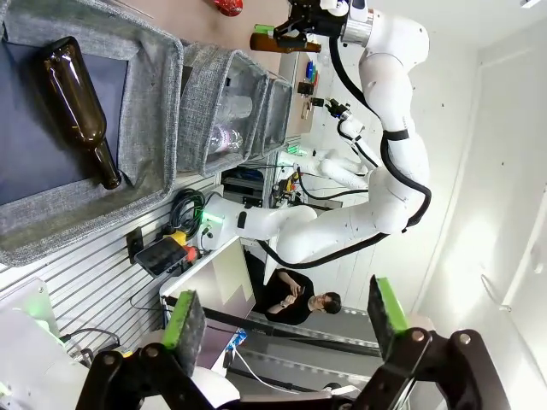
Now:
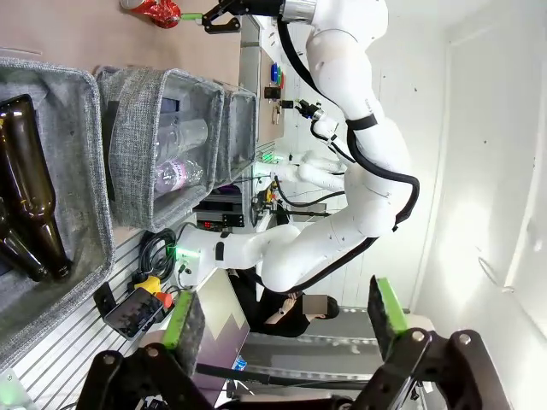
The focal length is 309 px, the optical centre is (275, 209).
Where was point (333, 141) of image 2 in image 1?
[357, 141]
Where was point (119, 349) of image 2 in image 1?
[138, 292]
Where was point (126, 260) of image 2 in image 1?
[159, 212]
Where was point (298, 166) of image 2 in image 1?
[321, 162]
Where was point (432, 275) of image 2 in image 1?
[435, 288]
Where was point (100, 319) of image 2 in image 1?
[127, 259]
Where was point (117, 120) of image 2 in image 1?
[189, 82]
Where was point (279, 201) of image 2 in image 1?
[298, 193]
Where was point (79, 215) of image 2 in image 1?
[147, 150]
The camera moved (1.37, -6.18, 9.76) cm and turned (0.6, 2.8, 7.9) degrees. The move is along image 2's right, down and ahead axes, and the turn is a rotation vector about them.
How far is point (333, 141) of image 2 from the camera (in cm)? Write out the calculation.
In image 1: (357, 141)
Lens distortion: small
Corrected for the turn = (357, 141) rotated by (-0.6, -2.8, -7.9) degrees = (331, 136)
Parallax in y = 136 - 141 = -5 px, too small to triangulate
Estimated depth ≈ 204.7 cm
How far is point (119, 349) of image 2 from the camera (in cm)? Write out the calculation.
In image 1: (138, 292)
Lens distortion: too large to triangulate
Estimated depth ≈ 63.8 cm
